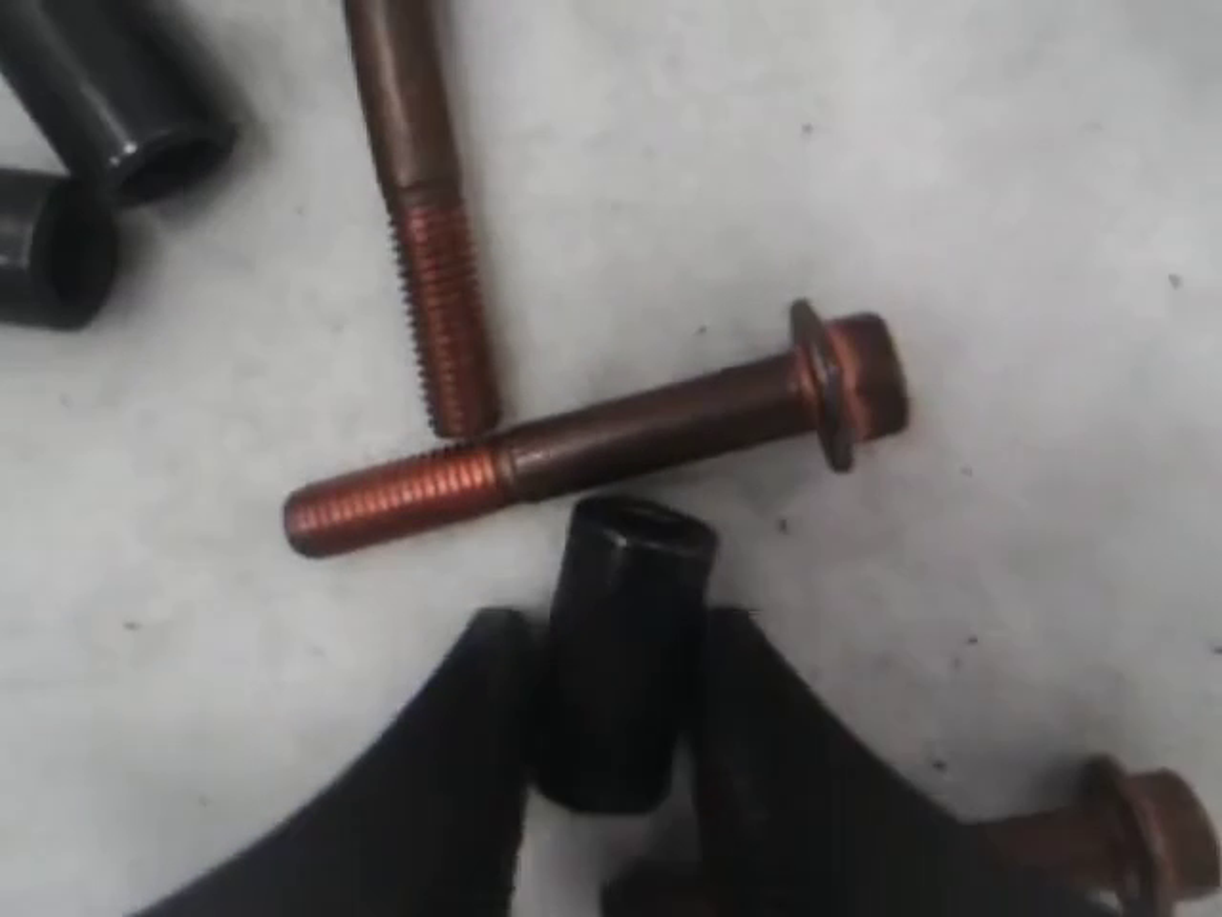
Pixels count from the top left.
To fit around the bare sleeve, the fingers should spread 1.8 cm.
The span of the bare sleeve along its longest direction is 3.6 cm.
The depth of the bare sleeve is 10.2 cm.
